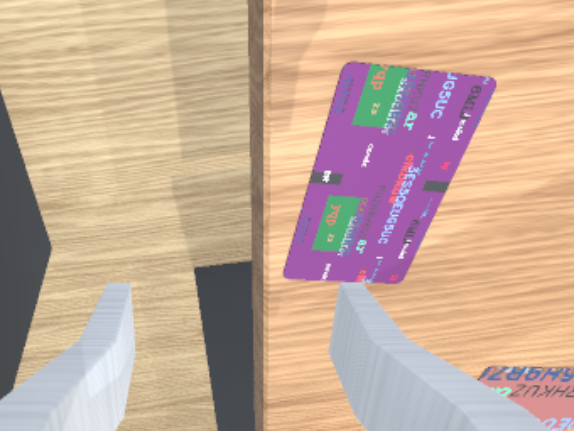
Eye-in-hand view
- What's the z-distance of point <485, 220> from the camera? Report lengths in centimetres.
- about 20.7 cm
- Is point <441, 124> nearer to the camera than point <210, 130>, or the other way round?
- point <441, 124>
- What's the distance to the card at pixel <382, 169> from the camera position? Report lengths in centimetres.
- about 18.1 cm
- How much farther off is point <223, 306> than point <139, 81>? Report lengths in centimetres.
- about 14.2 cm
- Tell me the distance from the viewpoint to point <48, 296>. Report lengths in centimetres.
- about 112.9 cm
